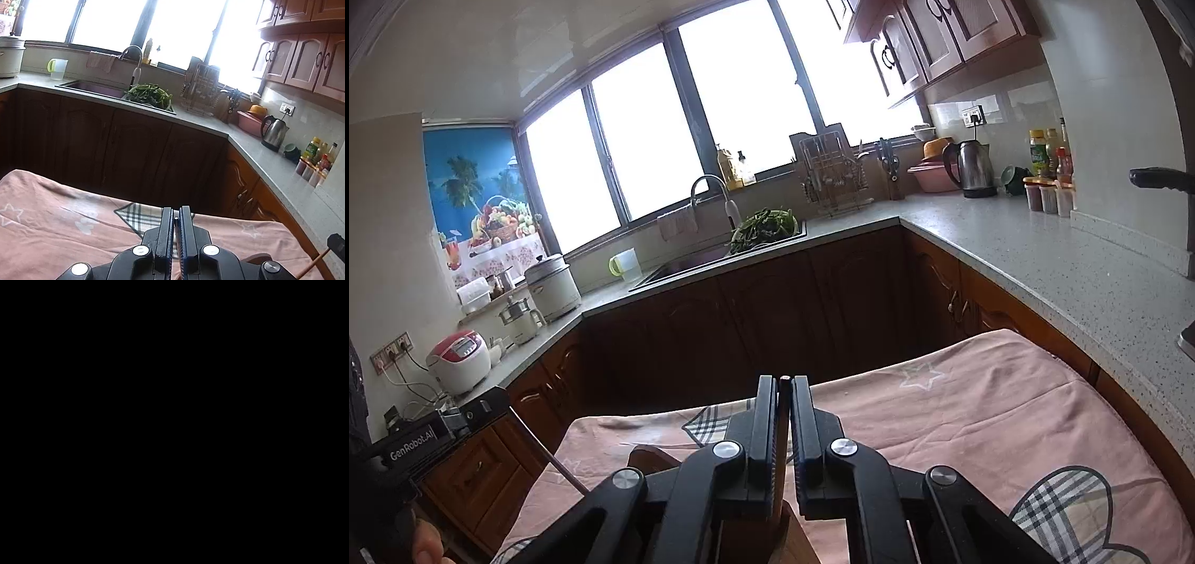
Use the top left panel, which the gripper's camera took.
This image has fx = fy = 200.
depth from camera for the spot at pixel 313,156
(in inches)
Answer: about 40.7 in
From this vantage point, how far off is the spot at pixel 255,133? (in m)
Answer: about 1.514 m
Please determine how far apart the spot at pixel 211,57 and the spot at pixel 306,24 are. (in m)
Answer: about 1.019 m
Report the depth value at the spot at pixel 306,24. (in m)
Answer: about 0.884 m
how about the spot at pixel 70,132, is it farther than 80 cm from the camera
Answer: yep
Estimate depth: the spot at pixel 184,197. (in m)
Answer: about 1.382 m
